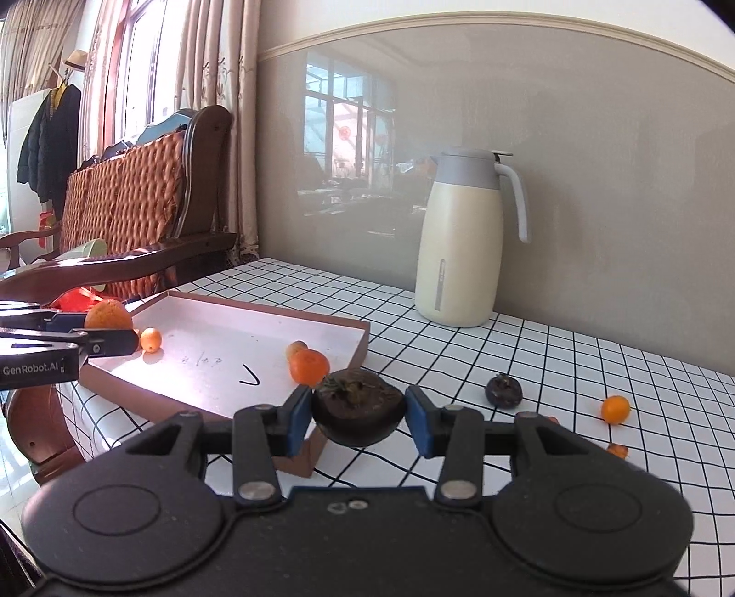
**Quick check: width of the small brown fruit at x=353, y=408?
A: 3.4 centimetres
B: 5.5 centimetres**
A

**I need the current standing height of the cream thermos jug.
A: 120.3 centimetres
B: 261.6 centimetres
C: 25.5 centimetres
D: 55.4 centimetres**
C

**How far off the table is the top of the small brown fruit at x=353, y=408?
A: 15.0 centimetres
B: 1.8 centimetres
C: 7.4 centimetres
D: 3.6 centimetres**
A

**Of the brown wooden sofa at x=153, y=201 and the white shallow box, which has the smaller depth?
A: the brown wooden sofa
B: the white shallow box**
B

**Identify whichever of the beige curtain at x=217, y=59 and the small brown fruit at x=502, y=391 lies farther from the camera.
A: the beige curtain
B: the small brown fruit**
A

